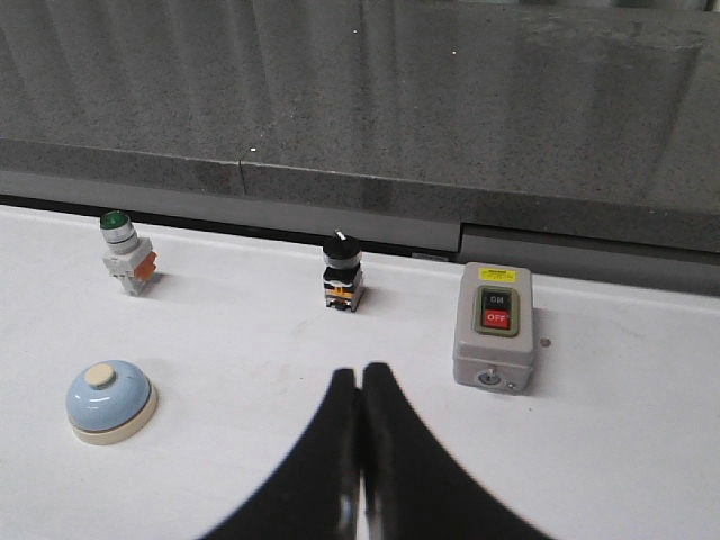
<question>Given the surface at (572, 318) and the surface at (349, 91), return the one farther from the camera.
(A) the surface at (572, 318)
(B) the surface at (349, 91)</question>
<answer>B</answer>
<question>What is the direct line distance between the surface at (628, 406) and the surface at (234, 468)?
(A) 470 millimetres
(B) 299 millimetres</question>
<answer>B</answer>
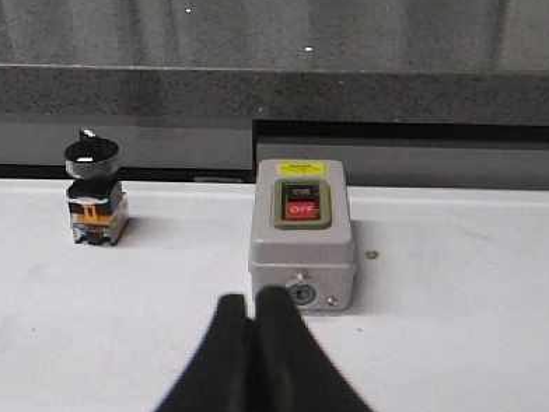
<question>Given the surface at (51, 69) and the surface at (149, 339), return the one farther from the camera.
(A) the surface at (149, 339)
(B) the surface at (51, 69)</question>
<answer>B</answer>
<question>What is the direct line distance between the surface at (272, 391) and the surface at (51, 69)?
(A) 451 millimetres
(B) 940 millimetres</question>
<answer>A</answer>
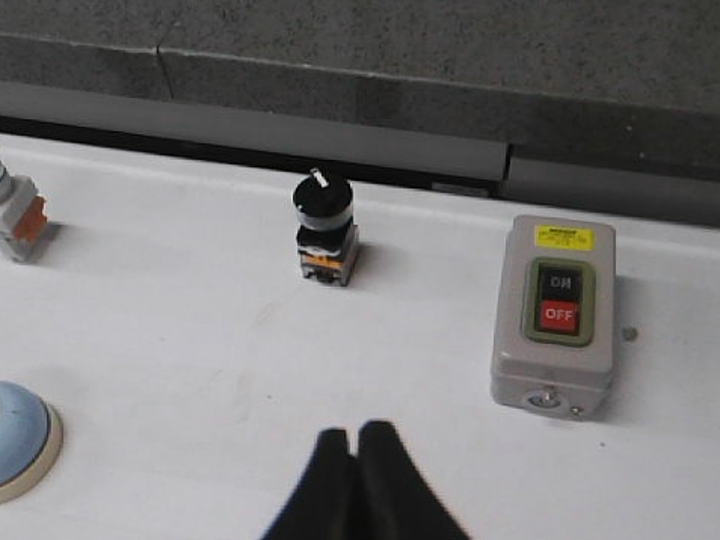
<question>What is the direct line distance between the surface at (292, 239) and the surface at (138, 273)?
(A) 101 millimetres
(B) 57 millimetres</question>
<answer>A</answer>
